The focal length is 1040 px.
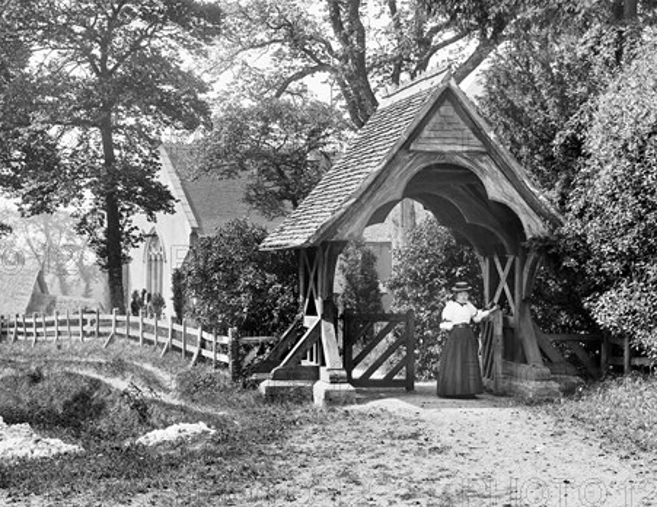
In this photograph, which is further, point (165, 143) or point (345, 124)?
point (165, 143)

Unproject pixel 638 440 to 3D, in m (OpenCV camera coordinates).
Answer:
(3.84, 2.32, 12.96)

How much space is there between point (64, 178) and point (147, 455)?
967 inches

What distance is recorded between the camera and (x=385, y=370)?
24.0 m

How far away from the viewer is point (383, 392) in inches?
688

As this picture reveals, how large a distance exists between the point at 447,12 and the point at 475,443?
1363cm

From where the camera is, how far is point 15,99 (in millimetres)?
36161

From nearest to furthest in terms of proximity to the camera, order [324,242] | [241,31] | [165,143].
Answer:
[324,242] → [241,31] → [165,143]

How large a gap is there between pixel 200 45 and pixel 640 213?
24.9m

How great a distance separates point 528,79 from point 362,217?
6527 millimetres

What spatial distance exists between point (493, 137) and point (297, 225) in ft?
11.9

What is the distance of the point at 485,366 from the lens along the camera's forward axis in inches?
731

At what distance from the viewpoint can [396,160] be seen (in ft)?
52.6

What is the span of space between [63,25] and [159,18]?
3.38m

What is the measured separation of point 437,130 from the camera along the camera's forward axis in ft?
53.1

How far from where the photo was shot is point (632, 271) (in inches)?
638

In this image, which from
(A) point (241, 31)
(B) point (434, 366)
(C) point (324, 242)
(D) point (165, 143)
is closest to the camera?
(C) point (324, 242)

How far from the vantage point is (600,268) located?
16.7 metres

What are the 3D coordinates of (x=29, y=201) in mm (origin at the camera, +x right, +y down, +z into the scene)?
(-10522, -1821, 36378)

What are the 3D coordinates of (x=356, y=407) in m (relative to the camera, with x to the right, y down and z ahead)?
(0.42, 2.31, 15.66)

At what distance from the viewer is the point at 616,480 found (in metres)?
11.0

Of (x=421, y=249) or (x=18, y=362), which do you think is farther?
(x=18, y=362)
